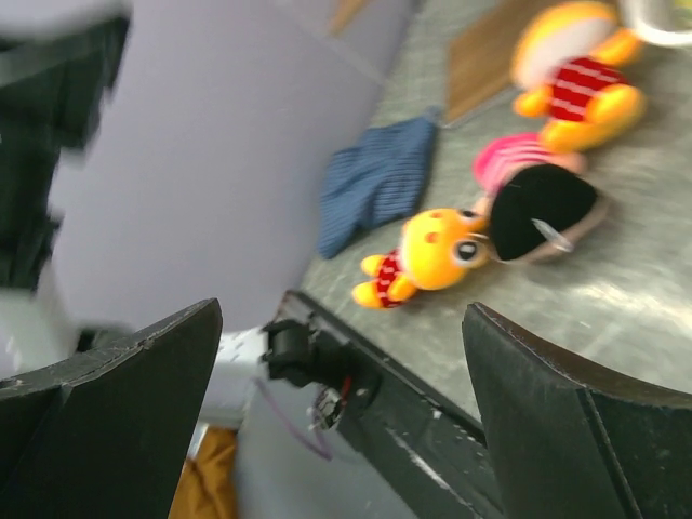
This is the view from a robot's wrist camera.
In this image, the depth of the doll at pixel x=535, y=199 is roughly 414 mm.
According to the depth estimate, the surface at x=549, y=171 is 422 mm from the camera.
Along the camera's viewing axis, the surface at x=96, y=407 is 80 mm out.
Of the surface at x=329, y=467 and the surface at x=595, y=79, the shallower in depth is the surface at x=595, y=79.
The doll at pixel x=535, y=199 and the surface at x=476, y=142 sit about 250 mm from each other.
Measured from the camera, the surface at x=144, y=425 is 98 mm away.
